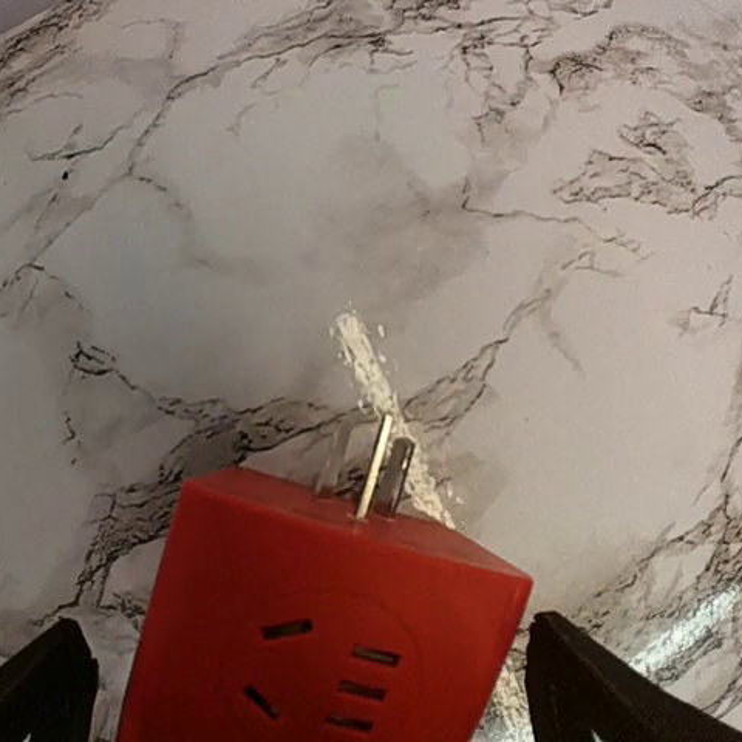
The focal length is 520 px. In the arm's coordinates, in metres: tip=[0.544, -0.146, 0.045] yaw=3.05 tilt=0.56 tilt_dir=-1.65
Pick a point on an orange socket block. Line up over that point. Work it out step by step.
Orange socket block: at (305, 622)
Where the gripper would land: (308, 653)
Error right in the image ≈ 0.000 m
Error up in the image ≈ 0.014 m
Image right, in the arm's axes = (cos(yaw), sin(yaw)) = (cos(3.05), sin(3.05)) = (-0.996, 0.091)
Image up, in the arm's axes = (-sin(yaw), cos(yaw)) = (-0.091, -0.996)
Move = error right * image right + error up * image up = 0.000 * (-0.996, 0.091) + 0.014 * (-0.091, -0.996) = (-0.001, -0.014) m
Target = tip + move = (0.544, -0.146) + (-0.001, -0.014) = (0.543, -0.160) m
Distance to move = sqrt((-0.001)^2 + (-0.014)^2) = 0.014 m
Lined up before moving (within 0.02 m)? 0.014 < 0.02, so yes
